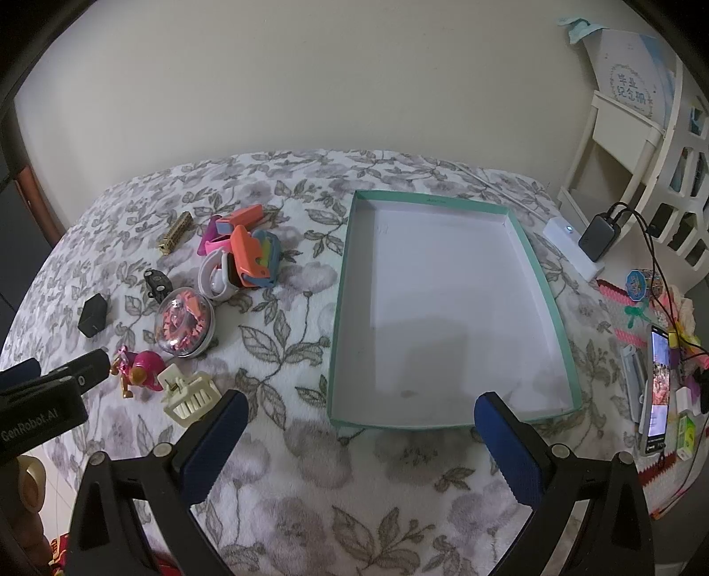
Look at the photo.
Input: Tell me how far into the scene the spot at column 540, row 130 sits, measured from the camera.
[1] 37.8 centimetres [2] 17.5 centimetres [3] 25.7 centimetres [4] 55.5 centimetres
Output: [1] 37.8 centimetres
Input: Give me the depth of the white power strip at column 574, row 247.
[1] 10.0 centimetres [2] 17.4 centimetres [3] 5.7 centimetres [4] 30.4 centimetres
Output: [4] 30.4 centimetres
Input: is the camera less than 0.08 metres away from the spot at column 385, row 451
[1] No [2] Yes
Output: [1] No
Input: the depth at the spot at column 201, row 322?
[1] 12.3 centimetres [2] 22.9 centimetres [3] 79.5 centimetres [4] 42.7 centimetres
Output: [2] 22.9 centimetres
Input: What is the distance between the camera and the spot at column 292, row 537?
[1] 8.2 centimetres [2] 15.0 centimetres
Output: [2] 15.0 centimetres
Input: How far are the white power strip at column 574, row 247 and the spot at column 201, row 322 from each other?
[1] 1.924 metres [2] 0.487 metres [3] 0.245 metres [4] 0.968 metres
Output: [2] 0.487 metres
